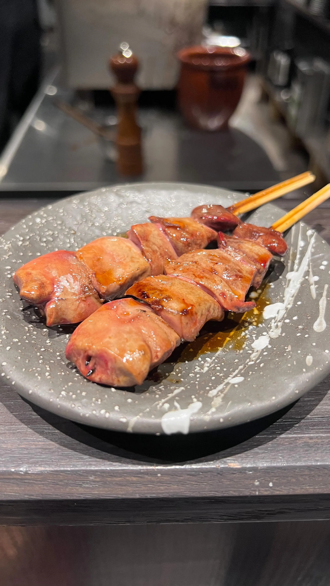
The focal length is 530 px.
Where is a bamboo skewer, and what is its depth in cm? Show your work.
Position in the image: (272, 193)
Opposite edges: (229, 211), (314, 175)
Size in pixels = √((314 - 229)² + (211 - 175)²) = 92 px
Physical size ≈ 5.3 cm
Distance = focal length × physical size / size in pixels = 530 × 5.3 / 92 = 30.5 cm
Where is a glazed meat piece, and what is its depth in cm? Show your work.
Position in the image: (120, 343)
Opposite edges: (66, 357), (173, 330)
Size in pixels = √((173 - 66)² + (357 - 330)²) = 110 px
Physical size ≈ 4.4 cm
Distance = focal length × physical size / size in pixels = 530 × 4.4 / 110 = 21.2 cm
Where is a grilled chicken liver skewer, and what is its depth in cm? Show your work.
Position in the image: (131, 261)
Opposite edges: (26, 299), (312, 179)
Size in pixels = √((312 - 26)² + (299 - 179)²) = 310 px
Physical size ≈ 14.8 cm
Distance = focal length × physical size / size in pixels = 530 × 14.8 / 310 = 25.3 cm
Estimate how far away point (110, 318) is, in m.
0.22
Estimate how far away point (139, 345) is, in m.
0.21
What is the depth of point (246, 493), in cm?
21.2
